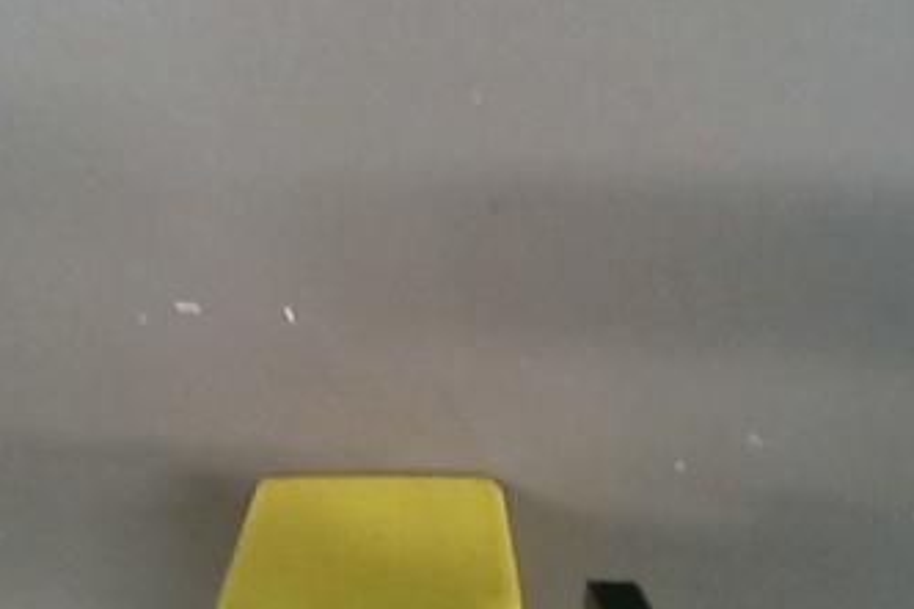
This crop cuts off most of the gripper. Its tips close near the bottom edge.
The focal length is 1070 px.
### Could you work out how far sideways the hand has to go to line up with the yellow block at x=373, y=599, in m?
Something like 0.015 m right.

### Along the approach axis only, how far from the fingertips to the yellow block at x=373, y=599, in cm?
Something like 1.0 cm.

